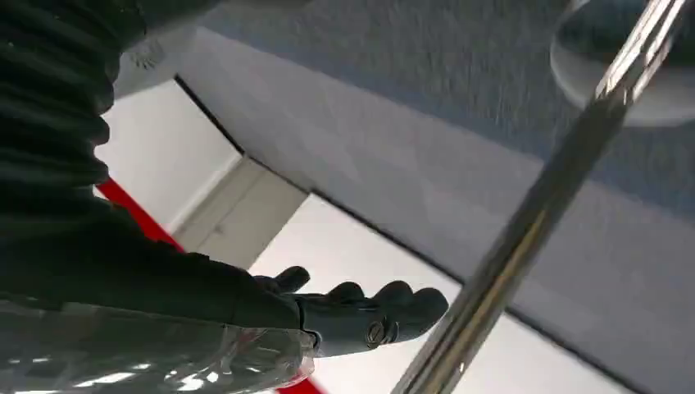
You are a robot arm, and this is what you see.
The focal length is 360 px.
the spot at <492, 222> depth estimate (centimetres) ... 135
